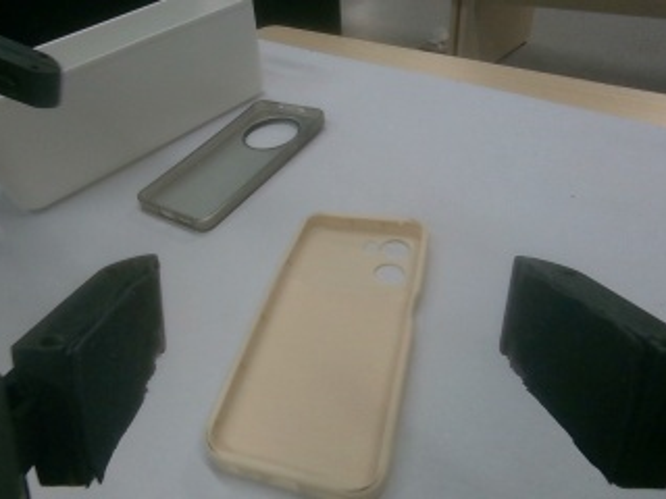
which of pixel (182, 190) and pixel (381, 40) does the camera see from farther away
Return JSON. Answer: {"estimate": "pixel (381, 40)"}
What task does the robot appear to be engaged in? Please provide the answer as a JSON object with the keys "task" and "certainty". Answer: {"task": "possibly preparing to pick up an item from the table with the open gripper", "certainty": "moderate"}
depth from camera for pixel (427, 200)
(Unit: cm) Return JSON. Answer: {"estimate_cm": 31.5}
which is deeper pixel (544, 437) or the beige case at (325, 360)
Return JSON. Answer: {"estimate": "beige case at (325, 360)"}
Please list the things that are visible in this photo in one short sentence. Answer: The photo shows two phone cases, a white box, a white-covered table and the dark jaws of a gripper.
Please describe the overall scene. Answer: Two empty phone cases, one beige and one translucent grey, lie on a table with a white surface. A white box stands at the upper left, next to the grey case. The dark jaws of a gripper are open on either side of the beige case in the foreground.
